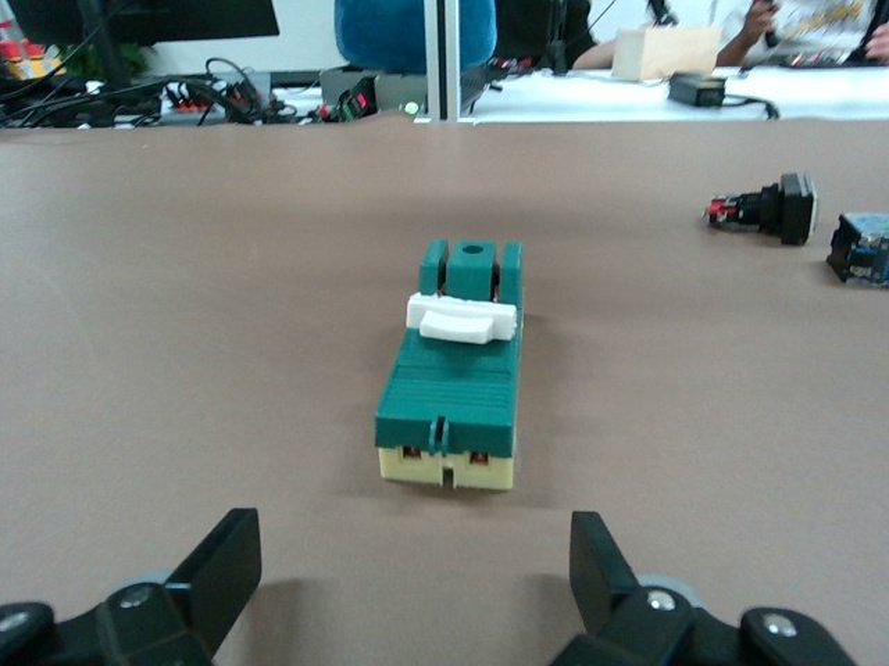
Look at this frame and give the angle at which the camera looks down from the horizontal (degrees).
31
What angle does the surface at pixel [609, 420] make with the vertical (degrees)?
90
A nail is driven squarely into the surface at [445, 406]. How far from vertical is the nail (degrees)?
2
